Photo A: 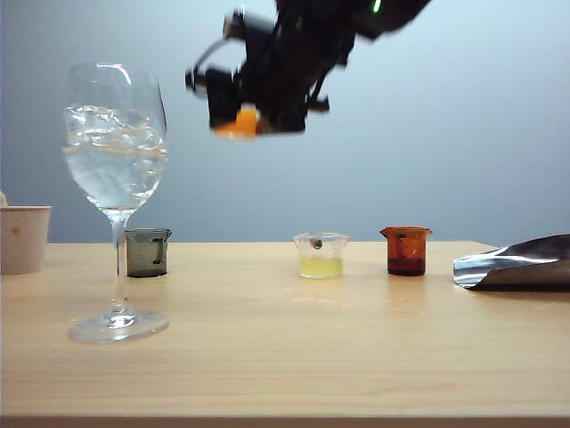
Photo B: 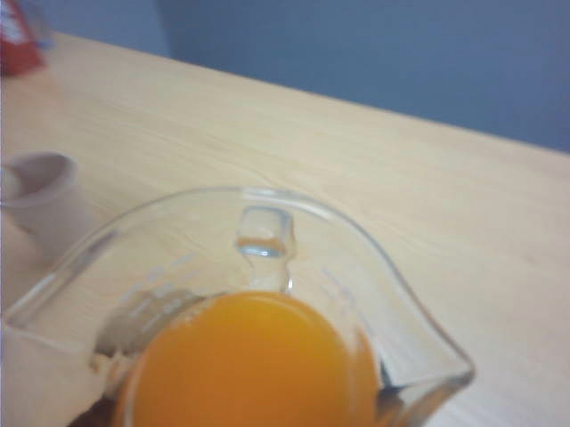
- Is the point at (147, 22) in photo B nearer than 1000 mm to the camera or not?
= Nope
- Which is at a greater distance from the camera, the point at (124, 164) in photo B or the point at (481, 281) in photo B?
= point at (124, 164) in photo B
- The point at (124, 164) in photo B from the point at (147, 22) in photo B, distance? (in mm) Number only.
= 1884
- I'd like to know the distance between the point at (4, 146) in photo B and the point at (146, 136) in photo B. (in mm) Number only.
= 204
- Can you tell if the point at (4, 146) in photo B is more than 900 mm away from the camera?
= Nope
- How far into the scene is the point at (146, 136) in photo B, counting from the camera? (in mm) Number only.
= 573
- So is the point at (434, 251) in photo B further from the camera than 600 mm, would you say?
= Nope
